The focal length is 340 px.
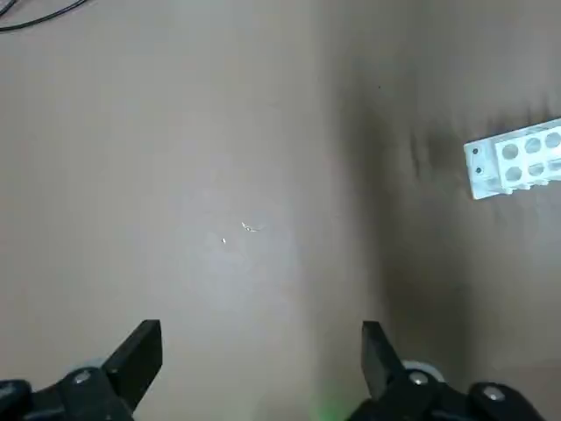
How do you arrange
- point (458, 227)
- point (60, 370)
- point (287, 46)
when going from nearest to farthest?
point (287, 46) < point (458, 227) < point (60, 370)

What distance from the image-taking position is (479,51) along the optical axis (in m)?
0.552

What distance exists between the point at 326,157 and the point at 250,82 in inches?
7.14

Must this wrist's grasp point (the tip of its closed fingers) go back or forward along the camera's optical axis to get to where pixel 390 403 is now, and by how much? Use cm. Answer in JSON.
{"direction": "back", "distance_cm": 7.9}

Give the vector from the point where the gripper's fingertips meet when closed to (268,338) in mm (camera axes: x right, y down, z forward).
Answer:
(-17, 189, 502)

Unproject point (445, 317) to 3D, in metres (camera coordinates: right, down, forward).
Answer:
(0.309, 0.192, 0.638)

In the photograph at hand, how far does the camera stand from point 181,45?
0.564 metres

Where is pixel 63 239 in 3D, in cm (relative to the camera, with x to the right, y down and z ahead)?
(-40.9, 4.4, 63.2)

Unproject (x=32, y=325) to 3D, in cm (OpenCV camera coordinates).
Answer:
(-49.3, 21.9, 66.7)

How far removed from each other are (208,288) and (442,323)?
0.448 m

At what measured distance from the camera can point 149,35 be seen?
0.563m

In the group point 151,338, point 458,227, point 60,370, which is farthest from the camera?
point 60,370

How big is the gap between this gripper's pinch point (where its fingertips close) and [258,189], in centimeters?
46.1

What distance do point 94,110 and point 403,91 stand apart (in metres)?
0.532

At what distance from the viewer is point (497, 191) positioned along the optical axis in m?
0.570

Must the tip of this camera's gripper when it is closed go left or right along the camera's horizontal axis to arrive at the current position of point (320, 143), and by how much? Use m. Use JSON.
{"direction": "right", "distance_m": 0.075}

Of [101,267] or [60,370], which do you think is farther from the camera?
[60,370]

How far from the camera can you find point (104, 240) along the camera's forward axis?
631mm

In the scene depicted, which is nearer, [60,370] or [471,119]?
[471,119]

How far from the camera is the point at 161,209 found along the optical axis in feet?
2.022

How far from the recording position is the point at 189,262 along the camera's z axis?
0.633m

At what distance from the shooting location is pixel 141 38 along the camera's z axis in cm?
56.4

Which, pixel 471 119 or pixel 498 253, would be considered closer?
pixel 471 119

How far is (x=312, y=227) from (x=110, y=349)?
46.9cm

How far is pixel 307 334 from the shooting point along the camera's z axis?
25.72 inches

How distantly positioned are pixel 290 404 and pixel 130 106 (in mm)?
644

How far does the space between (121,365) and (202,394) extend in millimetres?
667
